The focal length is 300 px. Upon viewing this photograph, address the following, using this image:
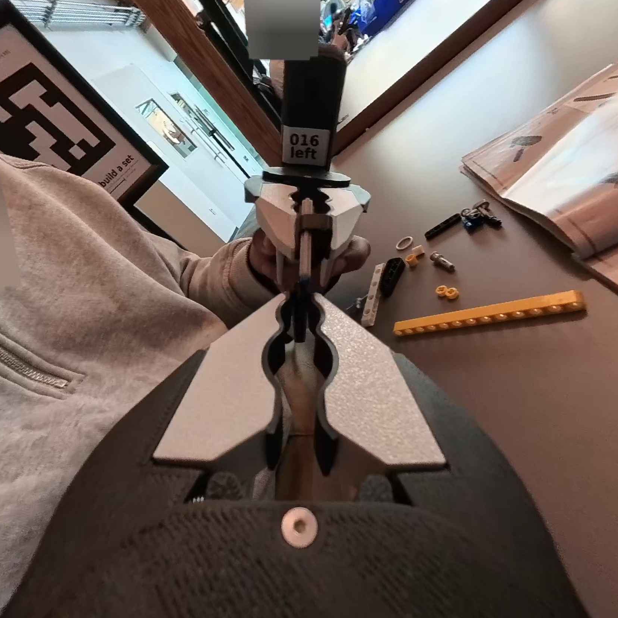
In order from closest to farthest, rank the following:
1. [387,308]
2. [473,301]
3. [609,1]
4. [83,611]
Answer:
[83,611] < [473,301] < [387,308] < [609,1]

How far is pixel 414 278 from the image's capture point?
0.253 m

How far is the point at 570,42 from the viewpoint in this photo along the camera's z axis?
0.329 meters

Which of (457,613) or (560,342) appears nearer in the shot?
(457,613)

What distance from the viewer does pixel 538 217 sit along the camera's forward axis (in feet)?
0.627

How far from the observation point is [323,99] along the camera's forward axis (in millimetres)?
233

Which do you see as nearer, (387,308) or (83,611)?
(83,611)

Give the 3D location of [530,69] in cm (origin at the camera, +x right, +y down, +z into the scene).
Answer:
(24.3, -26.2, 34.8)

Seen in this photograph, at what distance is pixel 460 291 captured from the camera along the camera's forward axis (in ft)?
0.697

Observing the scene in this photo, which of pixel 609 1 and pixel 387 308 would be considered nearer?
pixel 387 308

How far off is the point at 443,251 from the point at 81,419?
0.281m

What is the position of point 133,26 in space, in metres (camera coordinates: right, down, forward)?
(-2.707, -4.334, 4.717)

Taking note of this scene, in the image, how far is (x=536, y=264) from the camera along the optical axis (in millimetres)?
188

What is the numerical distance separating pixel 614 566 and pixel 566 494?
22mm

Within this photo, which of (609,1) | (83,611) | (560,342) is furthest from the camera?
(609,1)

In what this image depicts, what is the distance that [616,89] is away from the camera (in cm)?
23.5

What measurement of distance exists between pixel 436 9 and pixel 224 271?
0.977 metres

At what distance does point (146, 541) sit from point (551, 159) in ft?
1.005

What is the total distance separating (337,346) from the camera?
97 millimetres

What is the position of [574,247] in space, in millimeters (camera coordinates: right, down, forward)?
(143, -33, 168)

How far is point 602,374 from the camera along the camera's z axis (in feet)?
0.435

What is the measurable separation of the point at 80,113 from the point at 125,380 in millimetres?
593
